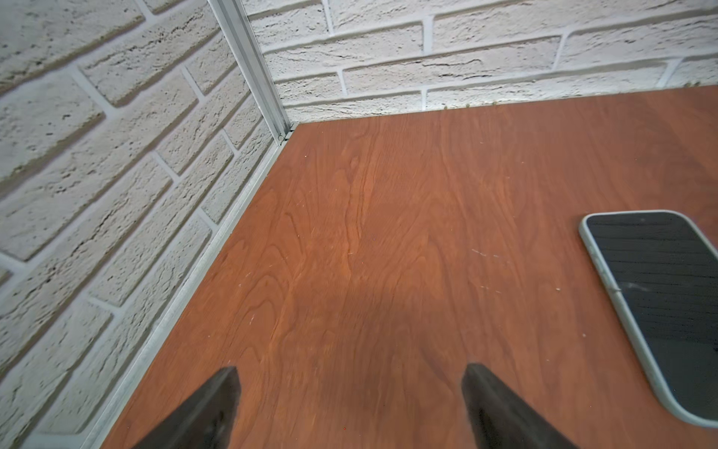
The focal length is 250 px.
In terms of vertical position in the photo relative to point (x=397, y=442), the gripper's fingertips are further up.
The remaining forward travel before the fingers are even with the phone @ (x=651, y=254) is 11.2 cm.
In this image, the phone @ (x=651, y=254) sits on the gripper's right.
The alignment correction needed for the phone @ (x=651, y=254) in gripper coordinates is 24.3 cm right and 2.1 cm down.
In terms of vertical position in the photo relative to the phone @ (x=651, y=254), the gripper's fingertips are further down.
